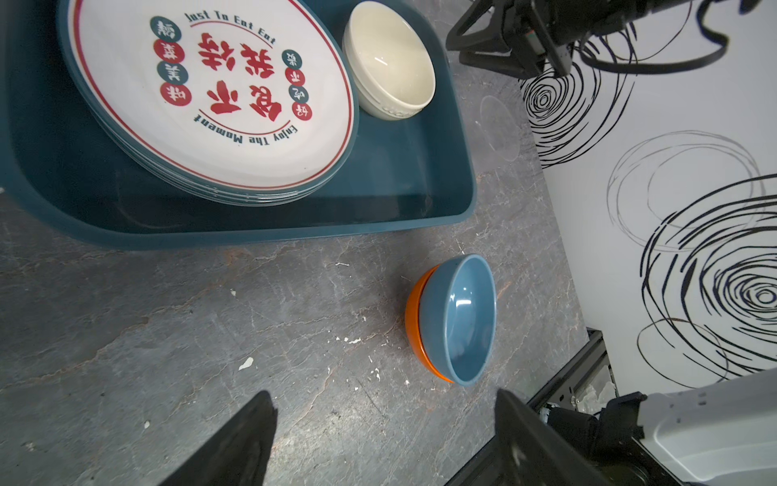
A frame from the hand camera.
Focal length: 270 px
Q1. Seen in this image, does the gripper lie right or left of the orange bowl near (414,301)?
A1. left

Q2. Which lies at a greater distance from the gripper's fingertips, the cream bowl near (384,49) or the blue bowl near (457,314)?
A2. cream bowl

Q3. Toward the orange bowl near (414,301), does the cream bowl near (384,49) need to move up or down in the image?
A3. down

Q4. If the gripper were moved 96mm forward, would its fingertips pass beyond the orange bowl near (414,301)? Return a boolean.
A4. False

